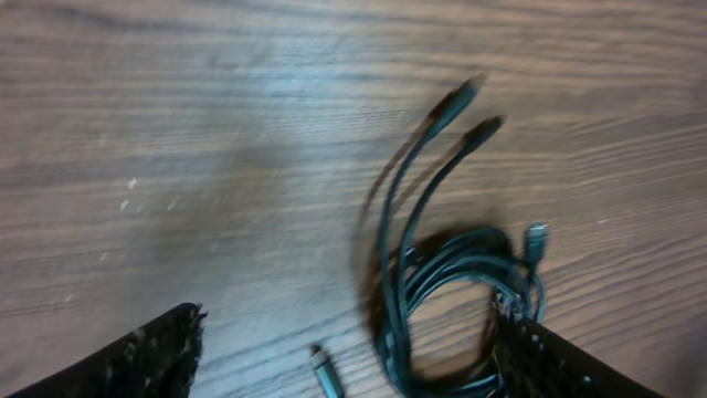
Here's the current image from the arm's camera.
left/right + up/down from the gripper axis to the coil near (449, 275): right by 5.2 centimeters, down by 5.1 centimeters
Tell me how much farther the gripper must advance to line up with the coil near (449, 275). 8.7 centimeters
